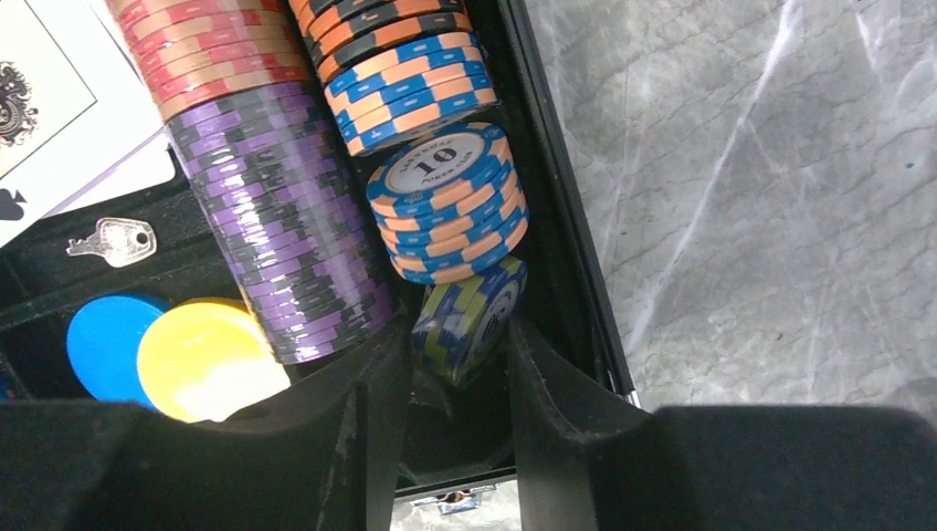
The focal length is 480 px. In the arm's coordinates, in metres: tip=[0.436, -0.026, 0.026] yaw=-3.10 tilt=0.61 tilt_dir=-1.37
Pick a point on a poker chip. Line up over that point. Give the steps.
Poker chip: pixel (470, 306)
Where the gripper would land: (458, 323)
Error right in the picture ~ 0.007 m
Error up in the picture ~ 0.014 m
Picture right, in the arm's axes = (cos(yaw), sin(yaw)) = (cos(-3.10), sin(-3.10)) = (-0.999, -0.042)
Picture up, in the arm's axes = (-sin(yaw), cos(yaw)) = (0.042, -0.999)
Move = error right * picture right + error up * picture up = 0.007 * (-0.999, -0.042) + 0.014 * (0.042, -0.999) = (-0.006, -0.014) m
New position = tip + move = (0.436, -0.026) + (-0.006, -0.014) = (0.430, -0.040) m
Distance to move = sqrt((-0.006)**2 + (-0.014)**2) = 0.015 m
Lined up before the move (within 0.02 m)? 0.015 < 0.02, so yes
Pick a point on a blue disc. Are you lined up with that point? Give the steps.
Blue disc: pixel (112, 321)
Where the gripper would land: (458, 323)
Error right in the picture ~ -0.122 m
Error up in the picture ~ -0.005 m
Picture right, in the arm's axes = (cos(yaw), sin(yaw)) = (cos(-3.10), sin(-3.10)) = (-0.999, -0.042)
Picture up, in the arm's axes = (-sin(yaw), cos(yaw)) = (0.042, -0.999)
Move = error right * picture right + error up * picture up = -0.122 * (-0.999, -0.042) + (-0.005) * (0.042, -0.999) = (0.122, 0.010) m
New position = tip + move = (0.436, -0.026) + (0.122, 0.010) = (0.558, -0.016) m
Distance to move = sqrt(0.122**2 + 0.010**2) = 0.122 m
Lined up (within 0.02 m)? 0.122 >= 0.02, so no
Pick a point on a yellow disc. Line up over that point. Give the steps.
Yellow disc: pixel (209, 370)
Where the gripper would land: (458, 323)
Error right in the picture ~ -0.084 m
Error up in the picture ~ -0.018 m
Picture right, in the arm's axes = (cos(yaw), sin(yaw)) = (cos(-3.10), sin(-3.10)) = (-0.999, -0.042)
Picture up, in the arm's axes = (-sin(yaw), cos(yaw)) = (0.042, -0.999)
Move = error right * picture right + error up * picture up = -0.084 * (-0.999, -0.042) + (-0.018) * (0.042, -0.999) = (0.083, 0.022) m
New position = tip + move = (0.436, -0.026) + (0.083, 0.022) = (0.519, -0.004) m
Distance to move = sqrt(0.083**2 + 0.022**2) = 0.086 m
Lined up before the move (within 0.02 m)? 0.086 >= 0.02, so no
